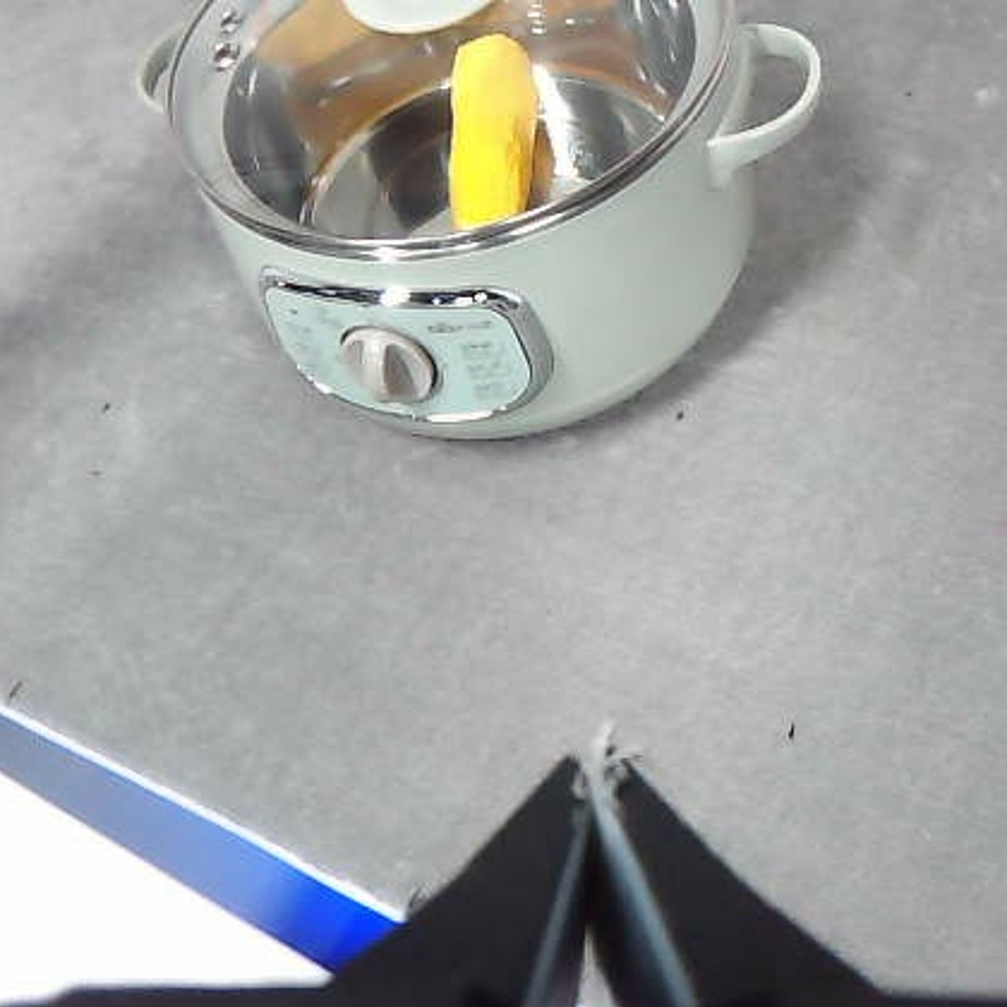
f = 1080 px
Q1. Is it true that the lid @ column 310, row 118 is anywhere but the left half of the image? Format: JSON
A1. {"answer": "no"}

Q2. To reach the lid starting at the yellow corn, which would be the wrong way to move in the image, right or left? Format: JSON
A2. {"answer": "right"}

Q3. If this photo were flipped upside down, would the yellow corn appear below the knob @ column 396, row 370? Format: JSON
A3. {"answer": "yes"}

